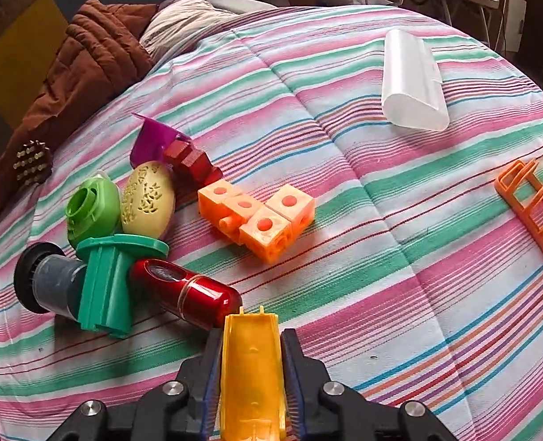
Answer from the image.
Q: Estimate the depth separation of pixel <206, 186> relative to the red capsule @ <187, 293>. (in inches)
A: ~1.4 inches.
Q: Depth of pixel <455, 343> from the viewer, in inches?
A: ~4.1 inches.
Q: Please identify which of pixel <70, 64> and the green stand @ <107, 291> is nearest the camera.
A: The green stand @ <107, 291>.
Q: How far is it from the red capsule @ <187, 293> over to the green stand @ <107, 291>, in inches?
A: ~2.2 inches.
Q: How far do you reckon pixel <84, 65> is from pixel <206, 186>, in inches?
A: ~14.7 inches.
